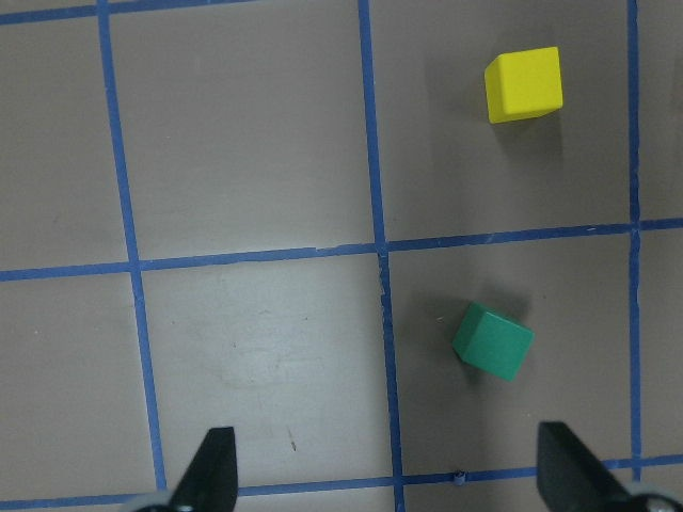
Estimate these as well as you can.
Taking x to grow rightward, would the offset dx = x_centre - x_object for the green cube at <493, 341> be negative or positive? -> negative
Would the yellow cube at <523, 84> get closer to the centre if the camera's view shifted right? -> yes
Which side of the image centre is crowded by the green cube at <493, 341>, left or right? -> right
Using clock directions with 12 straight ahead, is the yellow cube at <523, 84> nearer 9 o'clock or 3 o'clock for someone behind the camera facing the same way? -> 3 o'clock
